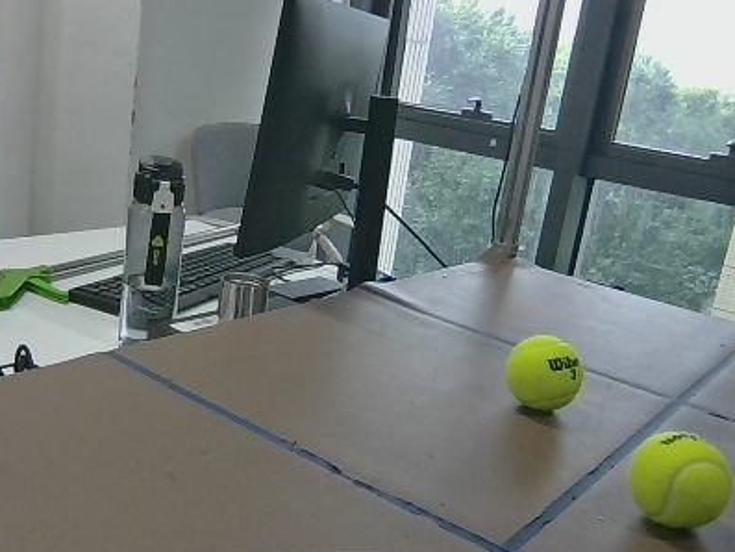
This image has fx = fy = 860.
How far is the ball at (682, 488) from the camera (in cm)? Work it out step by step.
Physical size ≈ 6.5 cm
Edge pixels: (682, 432), (682, 528)
Size in the image = 528 − 432 = 96 px
Depth = focal length × physical size ÷ size in the image = 860 × 6.5 ÷ 96 = 58.2 cm
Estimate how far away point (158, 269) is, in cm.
102.7
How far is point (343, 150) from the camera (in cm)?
129.7
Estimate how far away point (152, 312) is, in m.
1.04
